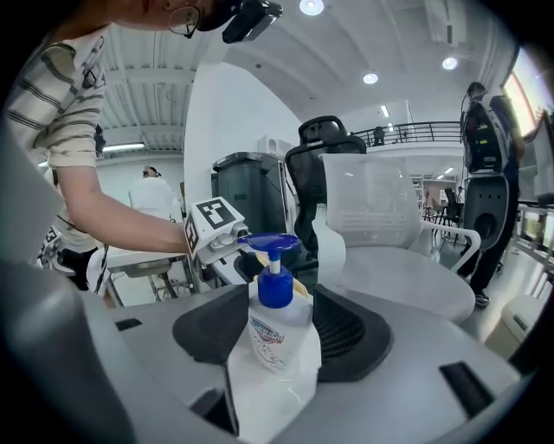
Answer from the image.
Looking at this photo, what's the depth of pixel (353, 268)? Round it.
Approximately 36cm.

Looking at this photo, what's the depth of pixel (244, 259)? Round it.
Approximately 20cm.

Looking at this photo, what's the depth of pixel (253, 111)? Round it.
Approximately 203cm.

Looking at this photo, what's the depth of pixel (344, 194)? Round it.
Approximately 48cm.

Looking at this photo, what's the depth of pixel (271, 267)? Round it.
Approximately 10cm.

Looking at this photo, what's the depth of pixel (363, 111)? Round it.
Approximately 350cm.

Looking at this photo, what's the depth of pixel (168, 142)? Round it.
Estimated at 256cm.

